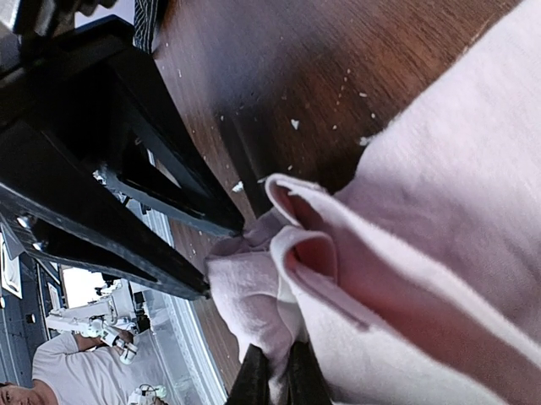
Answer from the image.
Input: Estimate depth: the surface at 254,278. Report lengths in cm. Just the number.
Output: 8
Input: Tell me how much more distant the surface at 207,386 is than the surface at 194,12. Report lengths in cm. Just the number.
Output: 10
Input: So how far away from us is the surface at 375,250 in this picture? Report lengths in cm. Just the number.
Output: 6
Input: What depth does the camera see the surface at 434,233 at? Report lengths in cm. Just the number.
Output: 5
Input: The surface at 282,362 — depth? Report lengths in cm. Just the number.
Output: 8
Input: Next, the distance between the surface at 375,250 and the surface at 126,89. Report lengths in cm. Just the number.
Output: 9
